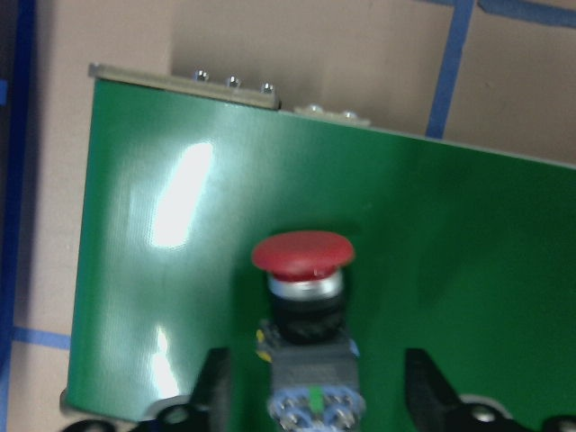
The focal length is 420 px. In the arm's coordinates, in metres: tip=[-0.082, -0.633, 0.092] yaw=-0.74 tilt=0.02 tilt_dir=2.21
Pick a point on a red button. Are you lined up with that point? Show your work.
Red button: at (301, 256)
Going straight down, the gripper lands at: (321, 355)
Gap right in the image ≈ -0.007 m
Gap up in the image ≈ 0.041 m
Image right, in the arm's axes = (cos(yaw), sin(yaw)) = (cos(-0.74), sin(-0.74)) = (0.738, -0.674)
Image up, in the arm's axes = (-sin(yaw), cos(yaw)) = (0.674, 0.738)
Move = gap right × image right + gap up × image up = -0.007 × (0.738, -0.674) + 0.041 × (0.674, 0.738) = (0.022, 0.035) m
New position = tip + move = (-0.082, -0.633) + (0.022, 0.035) = (-0.060, -0.598) m
Distance to move = √(0.022² + 0.035²) = 0.041 m
Lined up (within 0.02 m)? 0.041 ≥ 0.02, so no
